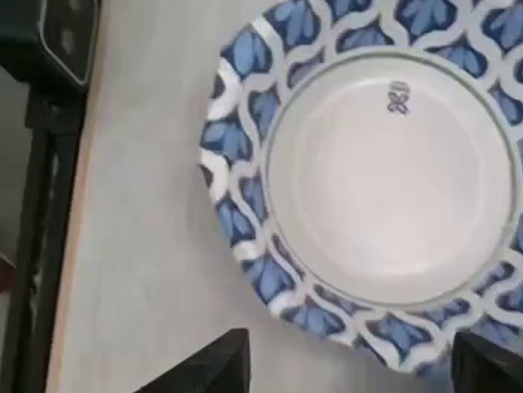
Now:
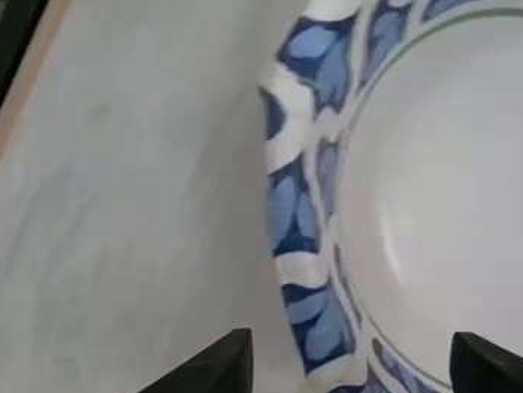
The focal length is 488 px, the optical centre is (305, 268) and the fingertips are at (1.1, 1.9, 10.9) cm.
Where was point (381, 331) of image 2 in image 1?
[322, 279]
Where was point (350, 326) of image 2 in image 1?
[291, 276]
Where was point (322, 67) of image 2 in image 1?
[224, 143]
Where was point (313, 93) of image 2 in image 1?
[223, 157]
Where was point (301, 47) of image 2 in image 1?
[210, 136]
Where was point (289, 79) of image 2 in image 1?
[209, 155]
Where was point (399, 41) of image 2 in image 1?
[279, 104]
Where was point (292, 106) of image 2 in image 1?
[214, 168]
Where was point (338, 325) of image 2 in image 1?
[278, 275]
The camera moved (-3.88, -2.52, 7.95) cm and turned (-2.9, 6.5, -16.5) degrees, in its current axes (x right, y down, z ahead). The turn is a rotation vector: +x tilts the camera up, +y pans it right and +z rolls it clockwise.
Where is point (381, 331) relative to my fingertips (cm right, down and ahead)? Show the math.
In image 1: (322, 279)
Lens distortion: small
Without the rotation = (322, 279) rotated by (2.9, -6.5, 16.5) degrees = (267, 251)
Disparity in x = 267 − 381 = -114 px
Pixels from centre = 267 − 305 = -38 px
Depth = (focal length × move right − pixels from centre × move ahead) / disparity = (488 × (-3.88) − (-38) × 7.95) / (-114) = (-1893.44 − (-302.1)) / (-114) = -1591.34 / (-114) = 14.0 cm
Right of the camera = (x − centre x) × depth / focal length = (381 − 305) × 14.0 / 488 = 2.2 cm
Down from the camera = (y − centre y) × depth / focal length = (331 − 268) × 14.0 / 488 = 1.8 cm
Offset = (right, down, depth) − fingertips = (2.2, 1.8, 14.0) − (1.1, 1.9, 10.9) = (1.1, -0.1, 3.1) cm
Would the fingertips close on that exact spot? no
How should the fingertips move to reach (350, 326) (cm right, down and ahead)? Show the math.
In image 1: (291, 276)
Lens distortion: small
Without the rotation = (291, 276) rotated by (2.9, -6.5, 16.5) degrees = (238, 239)
Disparity in x = 238 − 350 = -112 px
Pixels from centre = 238 − 305 = -67 px
Depth = (focal length × move right − pixels from centre × move ahead) / disparity = (488 × (-3.88) − (-67) × 7.95) / (-112) = (-1893.44 − (-532.65)) / (-112) = -1360.79 / (-112) = 12.1 cm
Right of the camera = (x − centre x) × depth / focal length = (350 − 305) × 12.1 / 488 = 1.1 cm
Down from the camera = (y − centre y) × depth / focal length = (326 − 268) × 12.1 / 488 = 1.4 cm
Offset = (right, down, depth) − fingertips = (1.1, 1.4, 12.1) − (1.1, 1.9, 10.9) = (0.0, -0.5, 1.2) cm
Would the fingertips close on that exact spot? maybe
